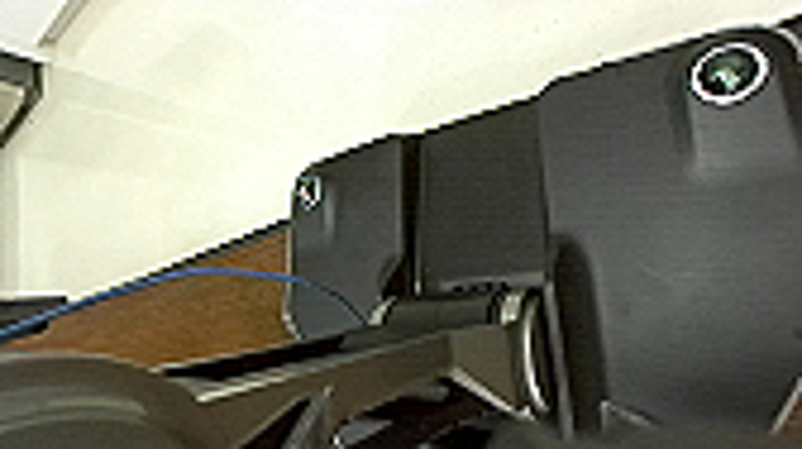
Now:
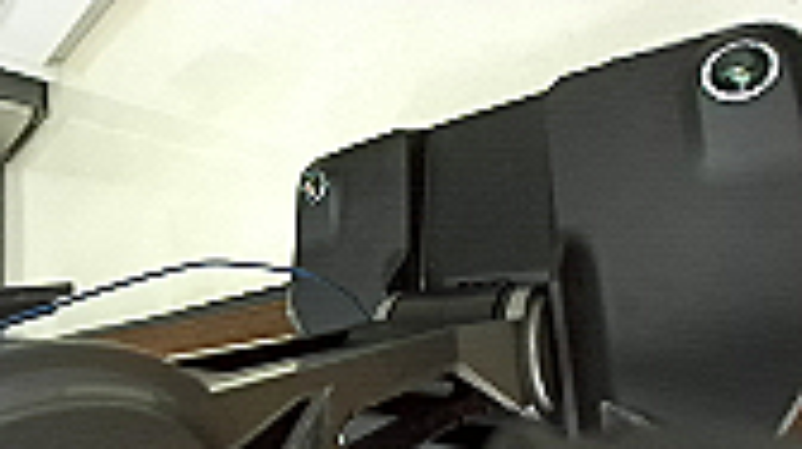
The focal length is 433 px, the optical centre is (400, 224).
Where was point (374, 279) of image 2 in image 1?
[369, 284]
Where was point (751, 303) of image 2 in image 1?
[744, 303]
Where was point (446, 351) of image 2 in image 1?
[441, 355]
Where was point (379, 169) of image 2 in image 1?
[374, 174]
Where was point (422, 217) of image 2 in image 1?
[417, 222]
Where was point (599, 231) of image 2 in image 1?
[592, 234]
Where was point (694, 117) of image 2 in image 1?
[684, 119]
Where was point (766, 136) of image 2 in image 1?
[755, 137]
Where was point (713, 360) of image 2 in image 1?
[708, 361]
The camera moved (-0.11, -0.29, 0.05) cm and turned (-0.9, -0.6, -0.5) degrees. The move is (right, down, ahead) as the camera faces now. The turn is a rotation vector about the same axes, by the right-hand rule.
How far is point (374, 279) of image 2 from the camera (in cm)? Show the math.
In image 1: (369, 284)
Lens distortion: small
With the camera's turn undone = (369, 284) rotated by (0.9, 0.6, 0.5) degrees = (373, 277)
Shift in y = 277 - 279 = -2 px, too small to triangulate
Estimated depth: about 59.2 cm
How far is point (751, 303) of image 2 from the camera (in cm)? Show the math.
In image 1: (744, 303)
Lens distortion: small
With the camera's turn undone = (744, 303) rotated by (0.9, 0.6, 0.5) degrees = (750, 300)
Shift in y = 300 - 303 = -3 px, too small to triangulate
Estimated depth: about 36.9 cm
